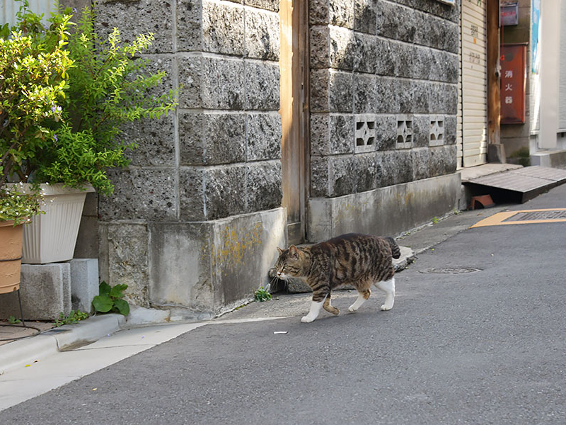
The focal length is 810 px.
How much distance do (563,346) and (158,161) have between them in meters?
3.71

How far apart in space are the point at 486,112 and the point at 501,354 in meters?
14.6

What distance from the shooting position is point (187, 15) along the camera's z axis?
274 inches

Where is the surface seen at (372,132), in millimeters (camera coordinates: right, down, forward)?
(1164, -1044, 10488)

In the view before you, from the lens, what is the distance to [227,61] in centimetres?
737

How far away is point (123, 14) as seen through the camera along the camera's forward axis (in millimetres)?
7089

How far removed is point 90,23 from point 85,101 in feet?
2.25

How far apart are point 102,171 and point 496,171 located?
1177cm

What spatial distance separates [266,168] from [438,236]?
4.30 m

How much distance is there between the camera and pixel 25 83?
622 centimetres

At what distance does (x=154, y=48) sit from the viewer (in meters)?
7.06

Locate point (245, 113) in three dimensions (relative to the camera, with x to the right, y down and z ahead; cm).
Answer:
(-36, -94, 767)

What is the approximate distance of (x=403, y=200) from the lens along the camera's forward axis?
1175 centimetres

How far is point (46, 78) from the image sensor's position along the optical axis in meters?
6.24

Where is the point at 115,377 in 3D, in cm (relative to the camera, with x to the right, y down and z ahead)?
(-112, 111, 541)

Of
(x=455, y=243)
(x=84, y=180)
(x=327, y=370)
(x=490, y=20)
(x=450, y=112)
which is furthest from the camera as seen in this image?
(x=490, y=20)

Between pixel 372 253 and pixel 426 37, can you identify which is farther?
pixel 426 37

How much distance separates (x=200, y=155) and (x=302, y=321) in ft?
5.55

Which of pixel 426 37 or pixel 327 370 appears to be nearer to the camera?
pixel 327 370

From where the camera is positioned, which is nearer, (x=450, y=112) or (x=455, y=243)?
(x=455, y=243)

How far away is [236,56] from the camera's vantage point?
296 inches

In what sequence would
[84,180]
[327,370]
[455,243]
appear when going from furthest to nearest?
[455,243], [84,180], [327,370]

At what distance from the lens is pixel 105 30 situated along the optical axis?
715 cm
